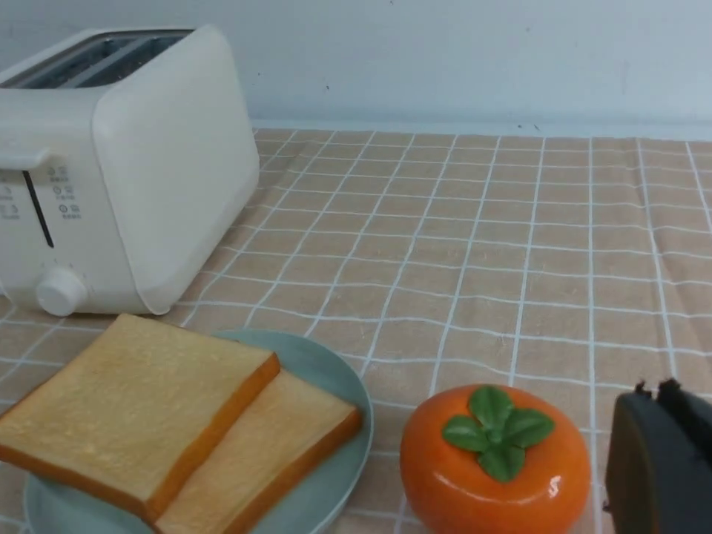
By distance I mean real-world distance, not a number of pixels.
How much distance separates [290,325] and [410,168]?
0.890 ft

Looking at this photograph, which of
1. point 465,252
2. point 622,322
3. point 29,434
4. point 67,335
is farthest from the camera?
point 465,252

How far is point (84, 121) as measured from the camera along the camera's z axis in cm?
41.3

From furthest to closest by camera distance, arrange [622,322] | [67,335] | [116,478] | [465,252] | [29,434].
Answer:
[465,252] → [67,335] → [622,322] → [29,434] → [116,478]

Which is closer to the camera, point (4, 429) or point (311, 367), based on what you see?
point (4, 429)

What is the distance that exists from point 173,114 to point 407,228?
8.52 inches

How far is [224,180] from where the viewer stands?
0.560 m

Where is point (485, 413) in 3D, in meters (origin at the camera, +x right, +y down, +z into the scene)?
(0.062, 0.070, 0.317)

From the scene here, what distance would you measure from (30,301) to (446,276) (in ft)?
0.993

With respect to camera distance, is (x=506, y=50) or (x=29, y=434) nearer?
(x=29, y=434)

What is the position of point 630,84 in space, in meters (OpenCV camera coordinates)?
(0.284, -0.189, 0.689)

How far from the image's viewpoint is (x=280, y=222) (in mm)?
621

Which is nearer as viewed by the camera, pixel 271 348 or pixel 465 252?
pixel 271 348

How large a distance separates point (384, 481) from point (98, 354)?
0.193m

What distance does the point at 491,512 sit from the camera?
284 millimetres

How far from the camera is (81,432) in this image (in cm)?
36.8

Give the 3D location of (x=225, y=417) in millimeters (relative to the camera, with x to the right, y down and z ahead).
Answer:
(-72, 83, 376)

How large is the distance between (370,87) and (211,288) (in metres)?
0.352

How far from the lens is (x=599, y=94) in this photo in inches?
27.68

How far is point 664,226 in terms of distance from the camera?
546mm

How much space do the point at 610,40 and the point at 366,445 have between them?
0.511 meters

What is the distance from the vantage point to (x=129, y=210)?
44.1 centimetres

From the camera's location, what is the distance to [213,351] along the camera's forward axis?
41.3cm
